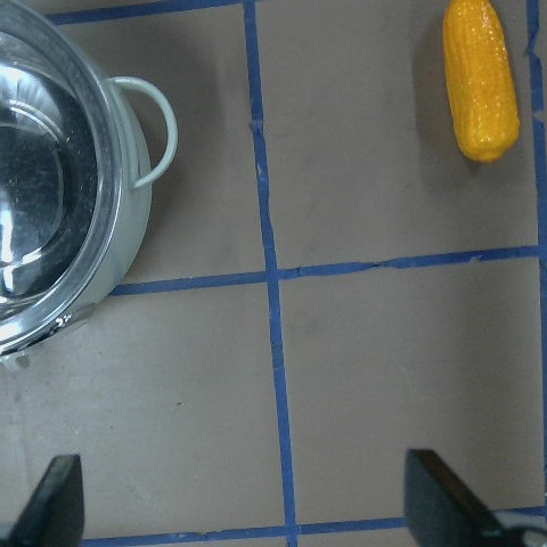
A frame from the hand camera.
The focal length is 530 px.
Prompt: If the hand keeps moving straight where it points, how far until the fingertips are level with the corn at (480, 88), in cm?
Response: 26.4

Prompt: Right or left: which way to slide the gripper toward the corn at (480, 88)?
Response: right

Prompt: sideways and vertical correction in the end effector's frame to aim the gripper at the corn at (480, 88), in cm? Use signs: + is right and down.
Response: (20.4, -17.9)

